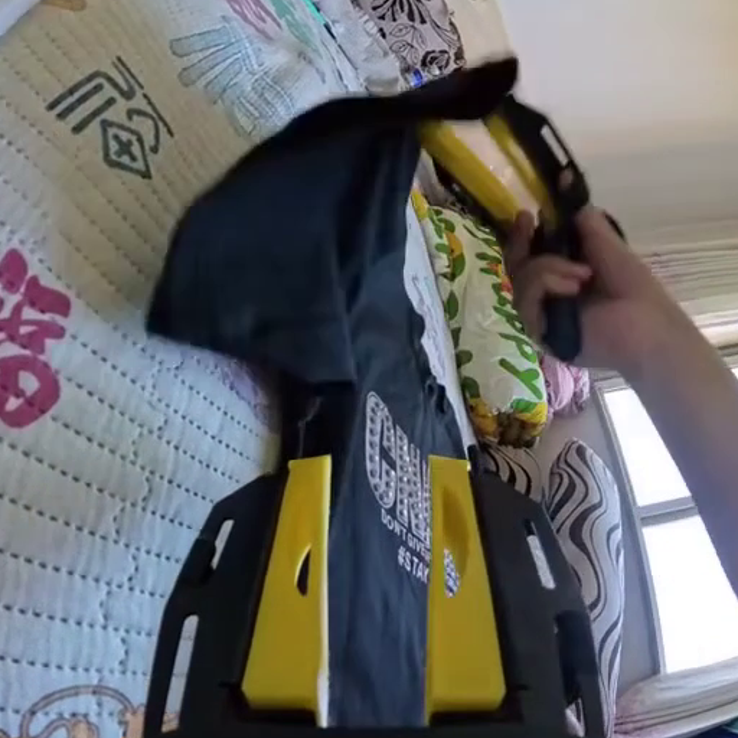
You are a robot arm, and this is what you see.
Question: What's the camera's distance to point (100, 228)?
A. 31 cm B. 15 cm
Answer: B. 15 cm

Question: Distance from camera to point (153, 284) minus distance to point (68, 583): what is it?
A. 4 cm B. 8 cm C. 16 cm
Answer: B. 8 cm

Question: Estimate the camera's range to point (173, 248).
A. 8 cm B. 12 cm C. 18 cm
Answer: C. 18 cm

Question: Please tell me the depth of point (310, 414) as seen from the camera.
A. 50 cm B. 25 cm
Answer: B. 25 cm

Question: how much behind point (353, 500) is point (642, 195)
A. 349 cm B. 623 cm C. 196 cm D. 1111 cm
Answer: C. 196 cm

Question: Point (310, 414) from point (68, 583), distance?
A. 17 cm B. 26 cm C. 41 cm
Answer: A. 17 cm

